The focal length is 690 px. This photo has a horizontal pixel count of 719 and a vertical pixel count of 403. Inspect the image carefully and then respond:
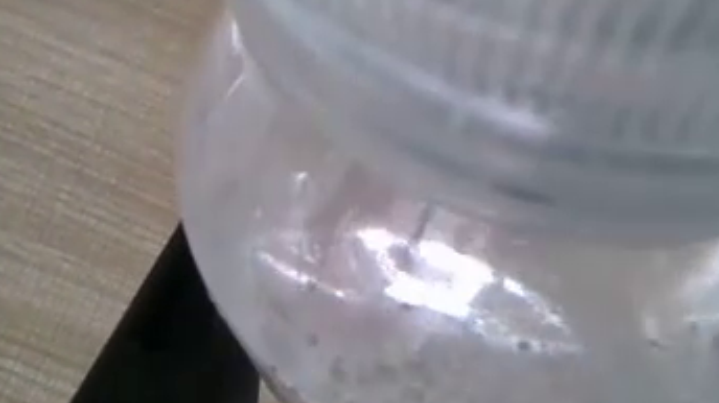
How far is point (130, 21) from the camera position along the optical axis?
227 millimetres

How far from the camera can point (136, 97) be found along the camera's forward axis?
0.725 feet

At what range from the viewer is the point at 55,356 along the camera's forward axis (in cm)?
20.1

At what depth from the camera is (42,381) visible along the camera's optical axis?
0.199 meters

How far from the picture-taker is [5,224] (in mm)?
210

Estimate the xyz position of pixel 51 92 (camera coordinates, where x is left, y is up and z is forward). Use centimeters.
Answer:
(9.9, 3.5, 22.1)

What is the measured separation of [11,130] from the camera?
8.58 inches

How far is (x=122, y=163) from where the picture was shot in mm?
215

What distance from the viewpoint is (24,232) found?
0.210 meters

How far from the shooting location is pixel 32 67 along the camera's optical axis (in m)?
0.223
